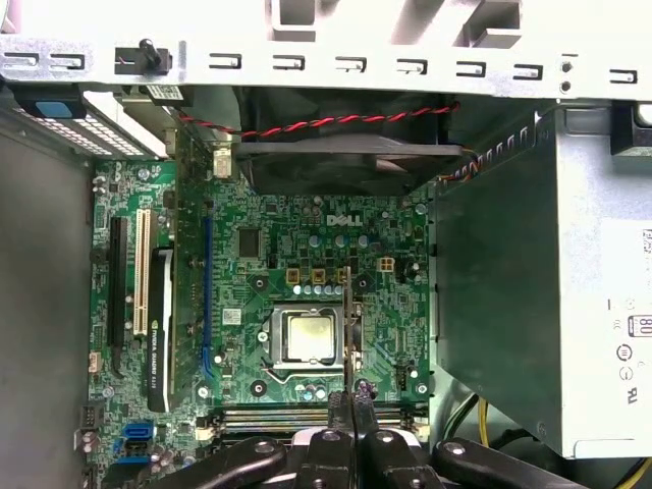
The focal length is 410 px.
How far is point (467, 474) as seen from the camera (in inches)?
3.82

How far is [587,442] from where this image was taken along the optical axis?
6.19 inches

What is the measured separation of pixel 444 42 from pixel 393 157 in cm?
20.4

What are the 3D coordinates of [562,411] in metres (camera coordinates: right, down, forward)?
(0.094, 0.064, 0.158)

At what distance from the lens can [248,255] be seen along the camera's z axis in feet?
0.959

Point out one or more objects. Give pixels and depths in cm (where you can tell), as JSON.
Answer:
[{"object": "grey power supply", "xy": [602, 256], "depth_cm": 16.1}, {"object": "case fan", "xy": [346, 153]}]

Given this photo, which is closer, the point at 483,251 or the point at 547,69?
the point at 547,69

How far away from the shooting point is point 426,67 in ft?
0.475

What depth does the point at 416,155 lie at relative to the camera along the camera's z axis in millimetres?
160

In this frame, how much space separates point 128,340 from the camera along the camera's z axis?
0.285 m

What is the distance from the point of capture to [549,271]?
6.56 inches

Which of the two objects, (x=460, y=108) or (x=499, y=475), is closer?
(x=499, y=475)

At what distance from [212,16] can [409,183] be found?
0.217 meters

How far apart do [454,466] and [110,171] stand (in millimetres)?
291

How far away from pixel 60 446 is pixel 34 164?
0.176 metres

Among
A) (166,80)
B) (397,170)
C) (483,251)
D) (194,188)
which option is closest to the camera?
(166,80)

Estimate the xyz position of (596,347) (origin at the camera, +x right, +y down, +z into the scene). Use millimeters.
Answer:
(108, 39, 159)

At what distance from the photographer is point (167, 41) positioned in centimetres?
13.9
